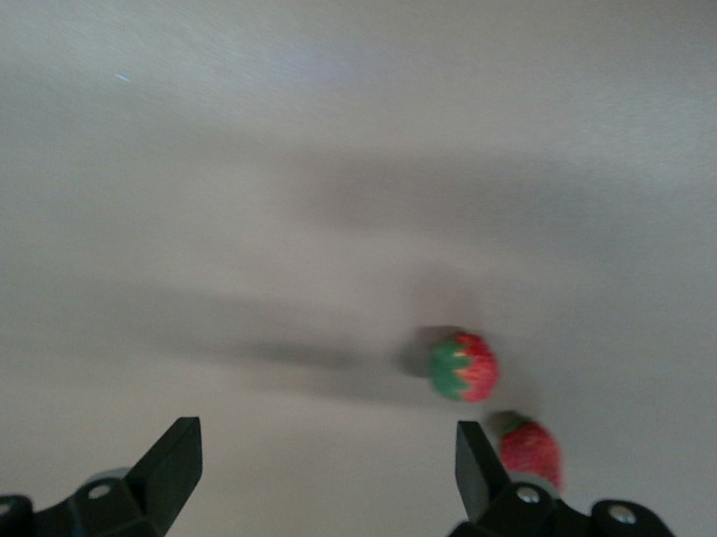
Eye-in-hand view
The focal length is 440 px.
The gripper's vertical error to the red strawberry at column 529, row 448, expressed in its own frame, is 0.032 metres down.
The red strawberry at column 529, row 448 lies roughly 0.107 metres from the fingertips.
